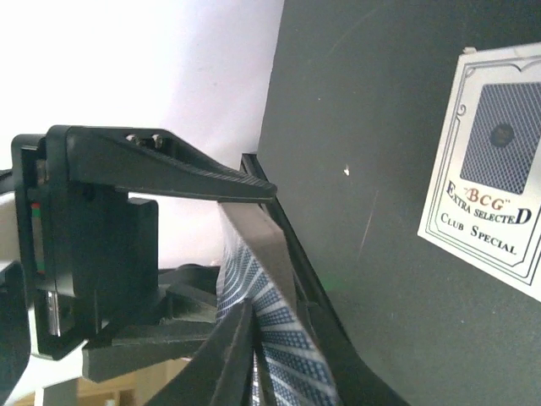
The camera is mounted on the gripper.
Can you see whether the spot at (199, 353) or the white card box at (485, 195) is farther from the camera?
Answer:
the white card box at (485, 195)
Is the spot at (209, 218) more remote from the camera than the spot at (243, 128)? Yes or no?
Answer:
yes
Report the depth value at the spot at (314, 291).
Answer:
about 32.8 centimetres
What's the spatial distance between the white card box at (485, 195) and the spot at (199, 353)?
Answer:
about 13.1 centimetres
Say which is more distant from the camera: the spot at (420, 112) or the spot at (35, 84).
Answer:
the spot at (35, 84)
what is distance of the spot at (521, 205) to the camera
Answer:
about 12.2 centimetres
